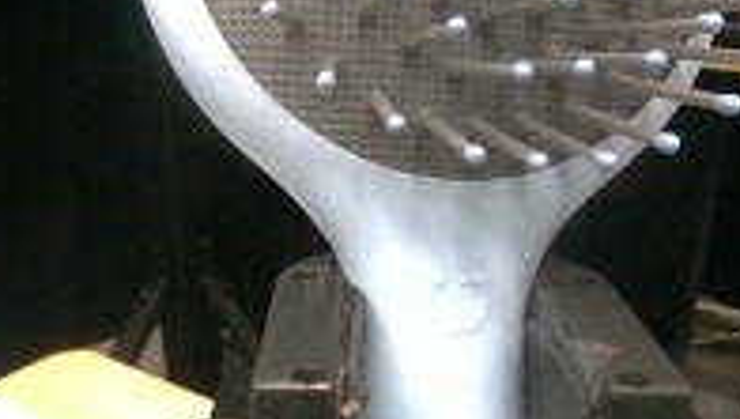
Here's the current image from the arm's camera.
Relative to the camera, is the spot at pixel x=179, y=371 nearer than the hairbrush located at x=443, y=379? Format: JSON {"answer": false}
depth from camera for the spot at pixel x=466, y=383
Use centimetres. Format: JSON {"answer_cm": 8}
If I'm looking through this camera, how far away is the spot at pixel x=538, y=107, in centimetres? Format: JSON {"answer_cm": 8}
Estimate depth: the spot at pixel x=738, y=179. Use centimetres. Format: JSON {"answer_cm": 181}
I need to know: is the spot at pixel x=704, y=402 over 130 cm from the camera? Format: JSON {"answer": true}
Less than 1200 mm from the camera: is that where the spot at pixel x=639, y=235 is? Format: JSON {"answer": false}
